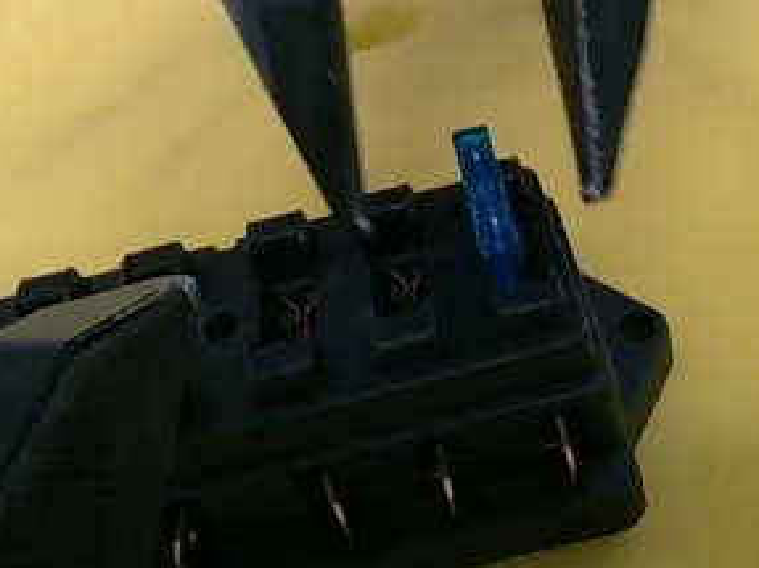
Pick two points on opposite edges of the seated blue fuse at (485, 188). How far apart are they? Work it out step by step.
True size ≈ 2.0 cm
Edges: (471, 131), (512, 295)
Size in pixels = √((512 − 471)² + (295 − 131)²) = 169 px
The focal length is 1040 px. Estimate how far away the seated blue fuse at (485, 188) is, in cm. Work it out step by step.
Distance = focal length × true size / size in pixels = 1040 × 2.0 / 169 = 12.3 cm
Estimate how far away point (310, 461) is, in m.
0.124
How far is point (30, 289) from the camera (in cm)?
13.5
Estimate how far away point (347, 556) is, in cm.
12.9
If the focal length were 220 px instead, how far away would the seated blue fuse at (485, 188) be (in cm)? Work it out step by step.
Distance = focal length × true size / size in pixels = 220 × 2.0 / 169 = 2.6 cm
